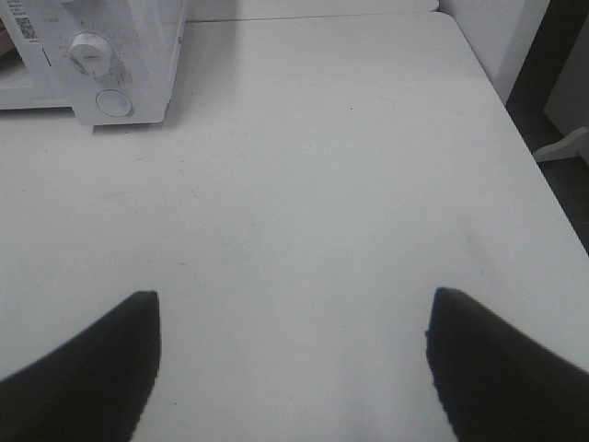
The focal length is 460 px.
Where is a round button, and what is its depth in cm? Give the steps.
Pixel: (113, 101)
Endpoints: (97, 103), (131, 103)
Apparent size = 131 - 97 = 34 px
Actual size ≈ 3.5 cm
Distance = focal length × actual size / apparent size = 460 × 3.5 / 34 = 47.4 cm
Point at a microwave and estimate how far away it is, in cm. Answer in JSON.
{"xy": [98, 59], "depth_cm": 43.2}
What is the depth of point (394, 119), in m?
0.542
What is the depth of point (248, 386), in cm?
34.5
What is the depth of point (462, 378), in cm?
10.2
